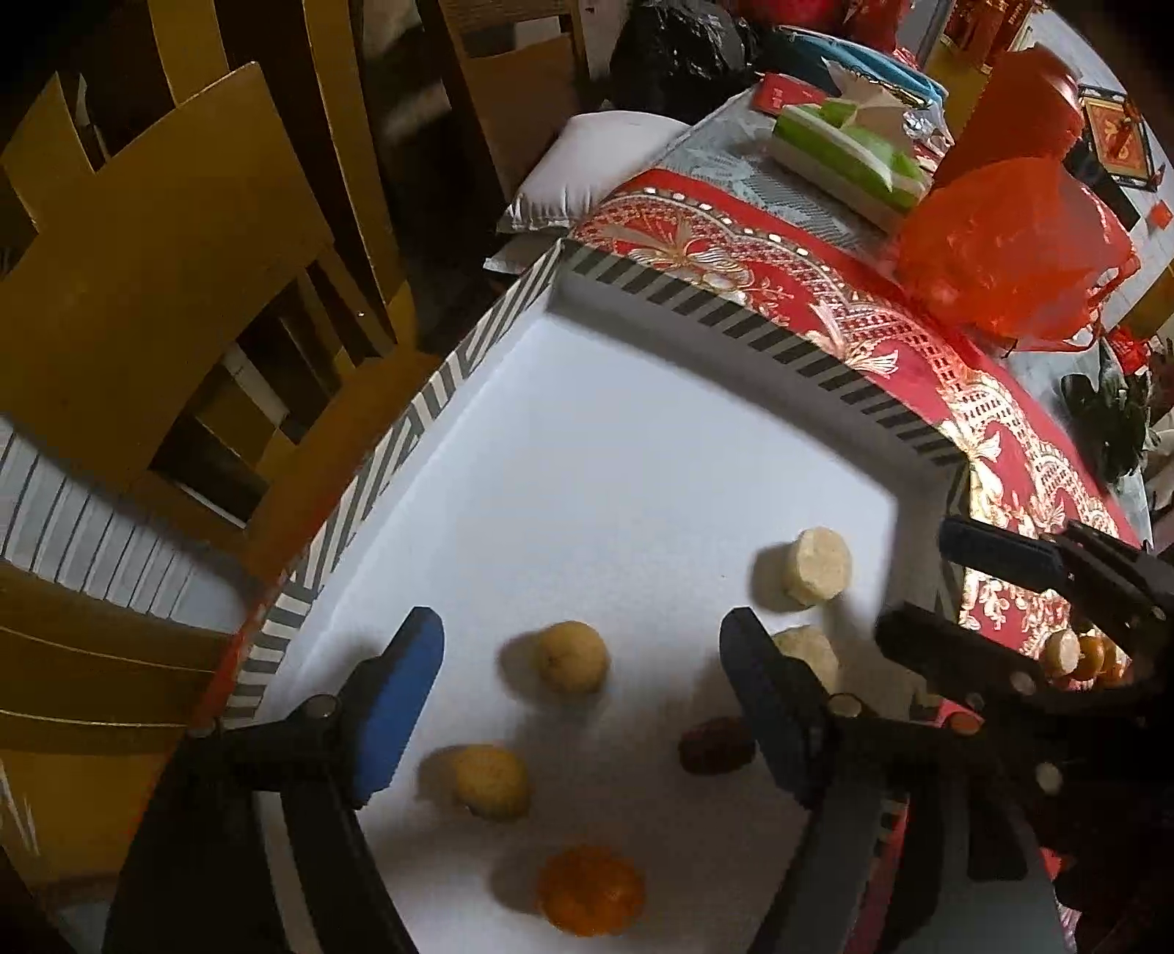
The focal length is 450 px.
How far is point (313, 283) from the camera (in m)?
0.466
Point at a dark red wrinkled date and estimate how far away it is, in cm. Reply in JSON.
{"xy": [715, 746], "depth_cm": 12.8}
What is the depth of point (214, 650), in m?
0.526
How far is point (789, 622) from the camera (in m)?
0.162
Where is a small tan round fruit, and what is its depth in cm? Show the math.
Location: (572, 660)
Edge pixels: (534, 657), (609, 657)
Apparent size = 609 - 534 = 75 px
Actual size ~ 2.4 cm
Distance from the camera = focal length * actual size / apparent size = 450 * 2.4 / 75 = 14.4 cm
